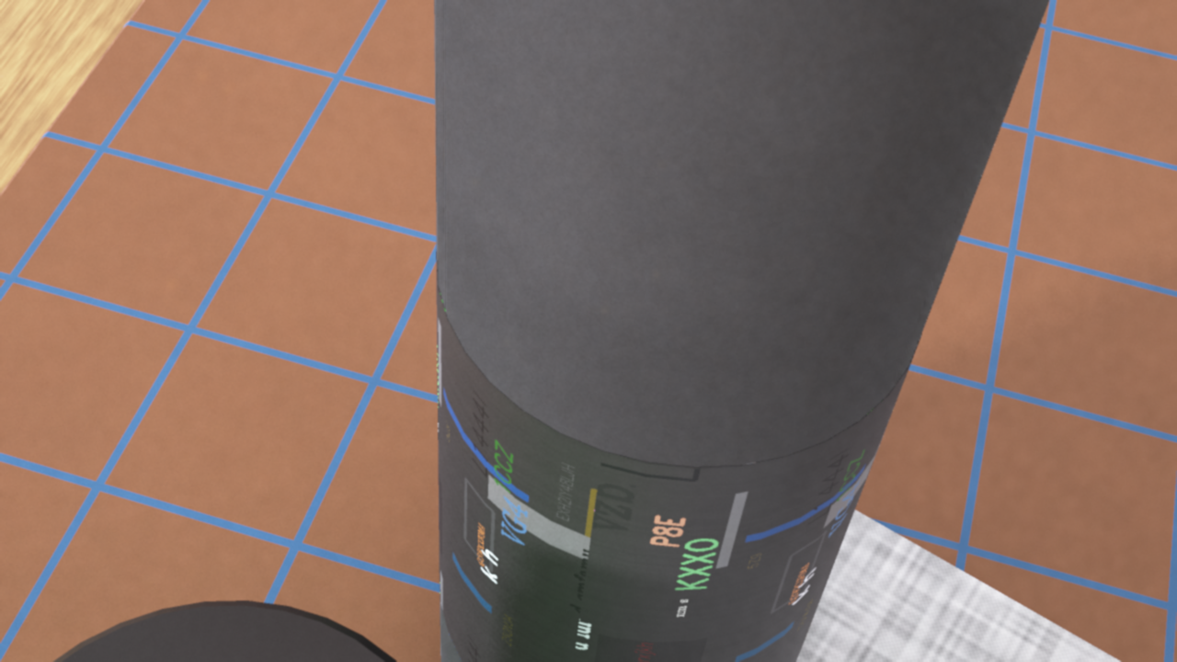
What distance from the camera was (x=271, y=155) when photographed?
1.653ft

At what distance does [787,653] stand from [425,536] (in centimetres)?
12.1

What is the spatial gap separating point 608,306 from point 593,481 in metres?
0.046

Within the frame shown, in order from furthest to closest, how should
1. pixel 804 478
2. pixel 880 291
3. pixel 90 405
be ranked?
pixel 90 405
pixel 804 478
pixel 880 291

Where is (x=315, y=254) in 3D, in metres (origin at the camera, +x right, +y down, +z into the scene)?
(-0.083, -0.023, 0.480)

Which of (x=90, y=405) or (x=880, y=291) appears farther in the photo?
(x=90, y=405)

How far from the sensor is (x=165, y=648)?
246 mm

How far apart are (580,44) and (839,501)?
0.122 m

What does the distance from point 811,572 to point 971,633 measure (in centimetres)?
12.7

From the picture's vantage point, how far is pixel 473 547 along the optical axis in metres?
0.311

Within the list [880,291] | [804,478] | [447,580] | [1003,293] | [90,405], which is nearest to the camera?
[880,291]

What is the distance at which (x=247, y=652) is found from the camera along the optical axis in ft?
0.808

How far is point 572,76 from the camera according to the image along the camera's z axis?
198 mm

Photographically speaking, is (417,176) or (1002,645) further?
(417,176)

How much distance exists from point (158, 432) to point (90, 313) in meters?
0.049

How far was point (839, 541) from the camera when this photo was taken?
1.028 ft

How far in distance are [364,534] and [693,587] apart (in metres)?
0.156

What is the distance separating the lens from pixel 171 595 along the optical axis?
15.96 inches

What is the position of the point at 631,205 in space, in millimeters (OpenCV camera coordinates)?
(6, -17, 210)

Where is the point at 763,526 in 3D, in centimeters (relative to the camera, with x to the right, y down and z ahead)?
(3.1, 3.4, 27.4)

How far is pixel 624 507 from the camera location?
26.6cm

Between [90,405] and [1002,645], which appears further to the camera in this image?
[90,405]

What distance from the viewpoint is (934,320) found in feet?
1.577
